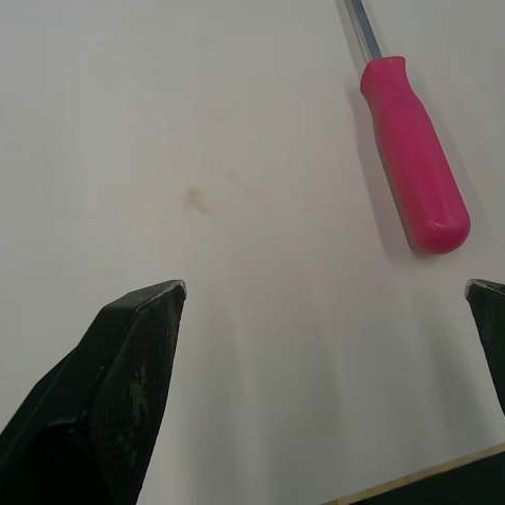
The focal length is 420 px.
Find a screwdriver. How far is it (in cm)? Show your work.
Location: (408, 167)
Endpoints: (375, 134), (428, 114)
Size in pixels = √((428 − 375)² + (134 − 114)²) = 57 px
Actual size ≈ 2.3 cm
Distance = focal length × actual size ÷ size in pixels = 420 × 2.3 ÷ 57 = 16.9 cm
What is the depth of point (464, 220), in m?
0.15
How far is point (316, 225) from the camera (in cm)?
17.0
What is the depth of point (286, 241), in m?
0.17
